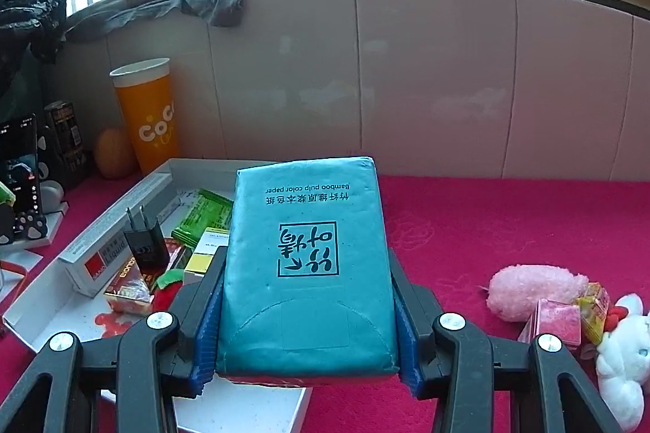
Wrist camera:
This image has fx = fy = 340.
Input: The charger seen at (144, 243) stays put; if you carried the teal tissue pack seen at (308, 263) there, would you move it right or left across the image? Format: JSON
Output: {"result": "left"}
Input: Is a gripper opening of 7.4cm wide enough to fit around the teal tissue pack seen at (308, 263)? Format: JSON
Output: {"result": true}
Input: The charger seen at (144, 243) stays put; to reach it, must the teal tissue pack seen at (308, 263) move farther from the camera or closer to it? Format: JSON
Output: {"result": "farther"}
